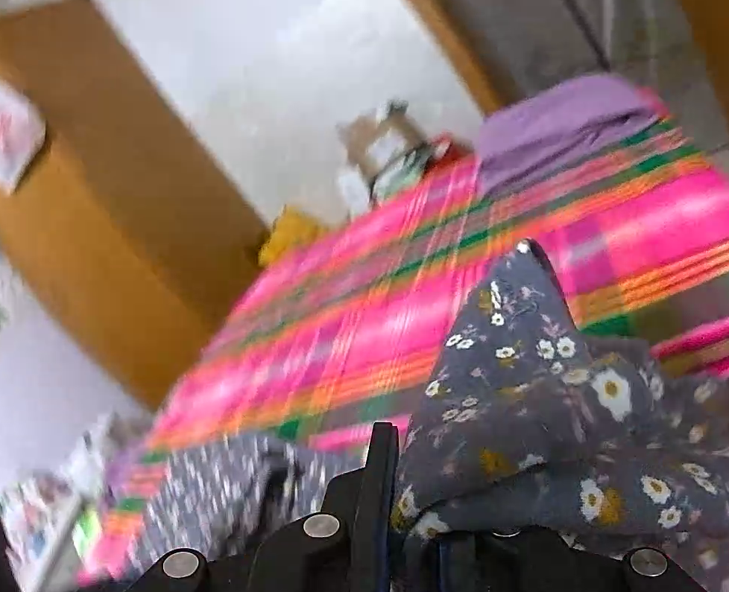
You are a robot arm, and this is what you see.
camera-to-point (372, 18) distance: 1.28 m
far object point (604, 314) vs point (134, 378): point (134, 378)
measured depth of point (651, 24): 1.24 m
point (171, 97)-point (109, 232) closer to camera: point (109, 232)
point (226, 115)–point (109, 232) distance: 0.63 m
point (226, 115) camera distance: 1.60 m
